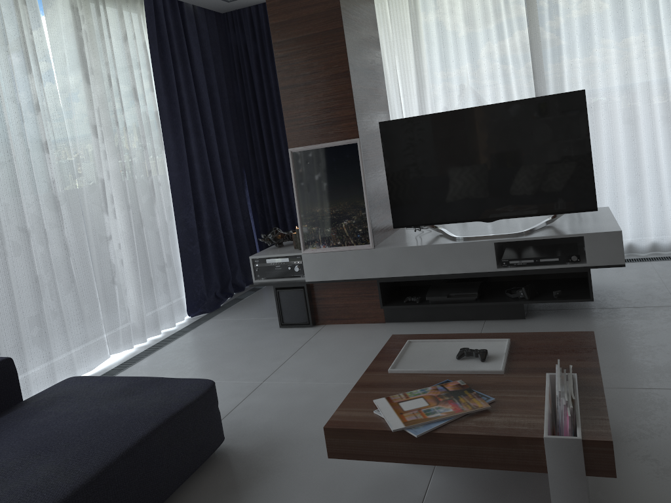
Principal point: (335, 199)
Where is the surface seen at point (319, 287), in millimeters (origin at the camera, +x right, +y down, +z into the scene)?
(-108, 590, 3882)

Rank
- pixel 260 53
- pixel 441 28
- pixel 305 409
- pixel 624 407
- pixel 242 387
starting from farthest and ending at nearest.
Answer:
1. pixel 260 53
2. pixel 441 28
3. pixel 242 387
4. pixel 305 409
5. pixel 624 407

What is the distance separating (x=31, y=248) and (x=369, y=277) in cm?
199

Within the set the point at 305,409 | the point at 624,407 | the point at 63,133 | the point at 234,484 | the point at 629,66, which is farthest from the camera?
the point at 629,66

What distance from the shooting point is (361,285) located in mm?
3771

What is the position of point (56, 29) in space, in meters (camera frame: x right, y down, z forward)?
(-1.75, -1.07, 3.63)

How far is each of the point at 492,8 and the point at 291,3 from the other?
187cm

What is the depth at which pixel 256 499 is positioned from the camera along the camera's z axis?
2.03 metres

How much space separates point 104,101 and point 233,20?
1.87 m

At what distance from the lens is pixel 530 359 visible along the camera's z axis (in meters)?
2.03

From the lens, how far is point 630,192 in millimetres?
4489

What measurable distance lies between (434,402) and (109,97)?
3151 mm

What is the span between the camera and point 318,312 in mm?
3911

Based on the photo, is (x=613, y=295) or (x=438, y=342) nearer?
(x=438, y=342)

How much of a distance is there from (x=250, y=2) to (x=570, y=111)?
10.1ft

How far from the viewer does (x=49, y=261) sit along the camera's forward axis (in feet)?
11.1

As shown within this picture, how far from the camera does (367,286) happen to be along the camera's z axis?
12.3 ft

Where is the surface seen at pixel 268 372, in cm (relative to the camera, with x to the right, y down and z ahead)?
(-37, 95, 319)

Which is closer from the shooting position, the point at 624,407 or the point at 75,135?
the point at 624,407

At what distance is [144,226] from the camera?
4254mm

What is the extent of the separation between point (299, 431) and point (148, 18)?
11.0 feet

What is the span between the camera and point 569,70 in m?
4.51
